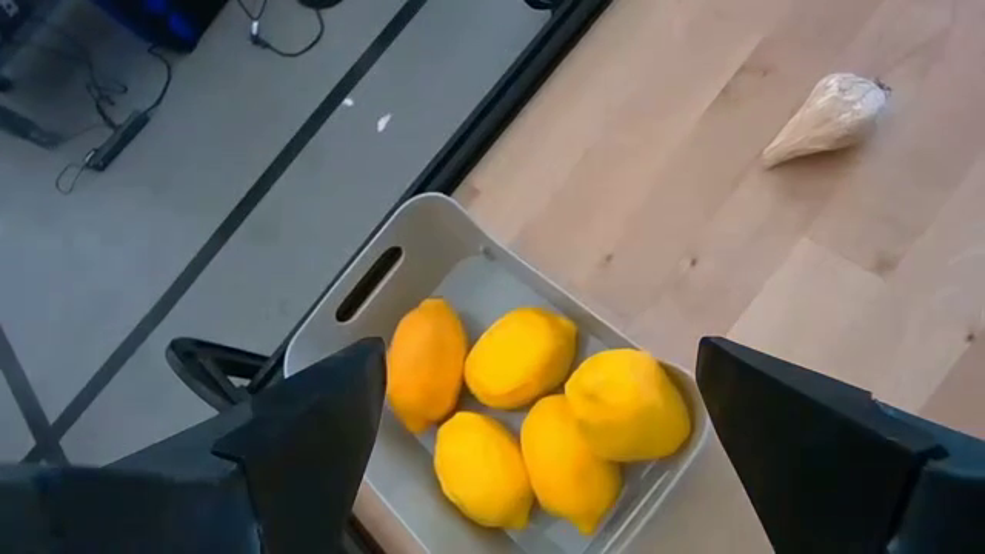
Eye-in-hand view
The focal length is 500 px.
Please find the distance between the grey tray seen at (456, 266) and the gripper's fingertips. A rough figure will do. 0.24m
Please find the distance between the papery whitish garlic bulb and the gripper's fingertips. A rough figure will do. 0.27m
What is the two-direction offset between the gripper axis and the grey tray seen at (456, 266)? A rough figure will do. 0.04m left, 0.05m down
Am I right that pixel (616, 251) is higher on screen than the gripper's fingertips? yes
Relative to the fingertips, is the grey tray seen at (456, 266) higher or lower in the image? higher
